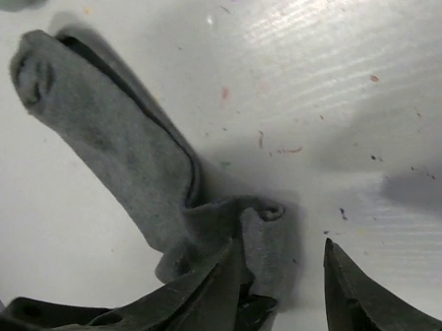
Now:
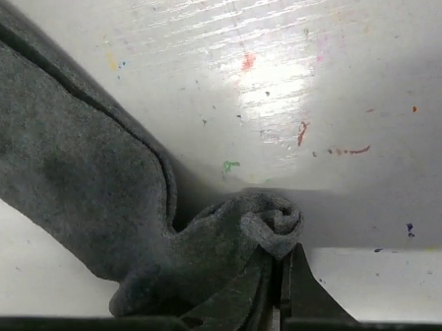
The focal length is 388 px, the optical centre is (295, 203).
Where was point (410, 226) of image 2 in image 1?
[342, 210]
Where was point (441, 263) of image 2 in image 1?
[372, 244]
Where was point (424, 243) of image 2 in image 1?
[356, 225]
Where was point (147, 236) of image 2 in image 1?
[178, 218]
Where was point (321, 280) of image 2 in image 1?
[294, 259]
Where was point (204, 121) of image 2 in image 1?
[206, 134]
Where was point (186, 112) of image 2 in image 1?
[196, 128]
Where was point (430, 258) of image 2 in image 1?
[363, 239]
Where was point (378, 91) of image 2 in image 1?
[298, 106]
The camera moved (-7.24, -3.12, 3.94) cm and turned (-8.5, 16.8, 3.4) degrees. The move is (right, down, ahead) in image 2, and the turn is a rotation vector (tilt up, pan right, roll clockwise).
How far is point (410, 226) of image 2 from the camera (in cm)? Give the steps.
Match in image 1: (342, 210)
Lens distortion: small
Without the rotation = (342, 210) rotated by (8.5, -16.8, -3.4) degrees = (226, 152)
Shift in x = 226 − 410 = -184 px
Pixels from centre = 226 − 295 = -69 px
Depth = (focal length × move right − pixels from centre × move ahead) / shift = (388 × (-7.24) − (-69) × 3.94) / (-184) = (-2809.12 − (-271.86)) / (-184) = -2537.26 / (-184) = 13.8 cm
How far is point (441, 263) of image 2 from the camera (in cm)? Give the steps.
Match in image 1: (372, 244)
Lens distortion: small
Without the rotation = (372, 244) rotated by (8.5, -16.8, -3.4) degrees = (257, 185)
Shift in x = 257 − 441 = -184 px
Pixels from centre = 257 − 295 = -38 px
Depth = (focal length × move right − pixels from centre × move ahead) / shift = (388 × (-7.24) − (-38) × 3.94) / (-184) = (-2809.12 − (-149.72)) / (-184) = -2659.4 / (-184) = 14.5 cm
